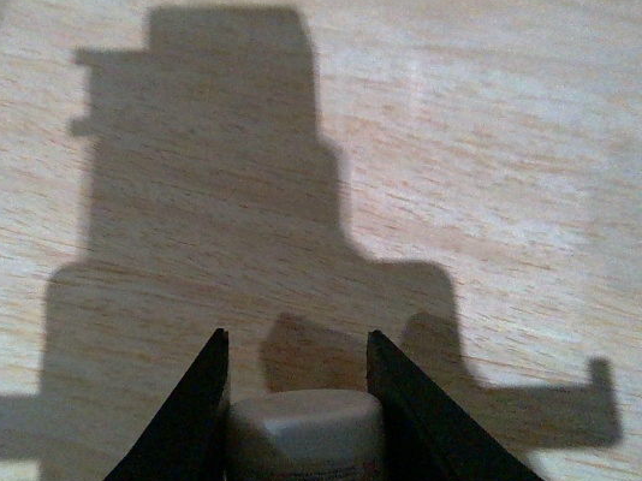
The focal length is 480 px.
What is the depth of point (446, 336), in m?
0.12
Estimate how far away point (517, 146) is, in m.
0.13
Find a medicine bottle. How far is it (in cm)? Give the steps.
Pixel: (305, 455)
Edges: (226, 456), (384, 456)
Size in pixels = 384 - 226 = 158 px
Real size ≈ 2.7 cm
Depth = focal length * real size / size in pixels = 480 * 2.7 / 158 = 8.2 cm
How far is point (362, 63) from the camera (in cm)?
13.2
